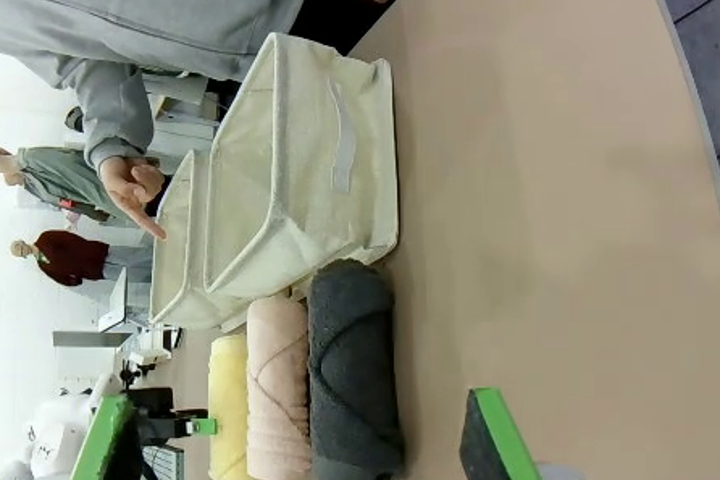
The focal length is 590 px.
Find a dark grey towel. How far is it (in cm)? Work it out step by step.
Pixel: (354, 417)
Edges: (310, 379), (392, 373)
Size in the image = sqrt((392 - 310)^2 + (379 - 373)^2) = 82 px
Physical size ≈ 7.3 cm
Distance = focal length * physical size / size in the image = 590 * 7.3 / 82 = 52.5 cm
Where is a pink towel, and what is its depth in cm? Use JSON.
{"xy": [280, 458], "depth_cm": 63.1}
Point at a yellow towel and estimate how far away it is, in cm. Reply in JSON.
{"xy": [230, 396], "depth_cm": 79.1}
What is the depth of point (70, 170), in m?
2.663
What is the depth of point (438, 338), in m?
0.482
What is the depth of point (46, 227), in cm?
509.3
